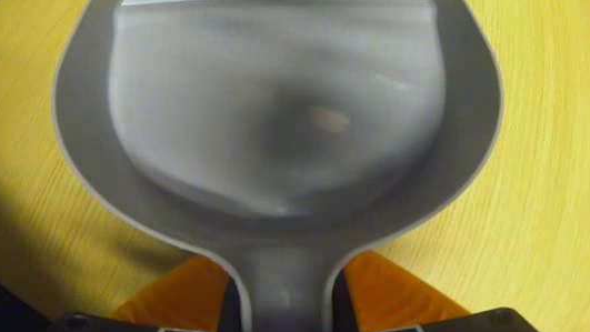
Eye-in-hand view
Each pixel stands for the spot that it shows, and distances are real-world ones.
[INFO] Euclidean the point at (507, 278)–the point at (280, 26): 21 centimeters
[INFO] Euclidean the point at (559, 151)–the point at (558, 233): 6 centimeters
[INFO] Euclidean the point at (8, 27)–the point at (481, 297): 41 centimeters
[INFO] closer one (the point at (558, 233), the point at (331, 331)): the point at (331, 331)
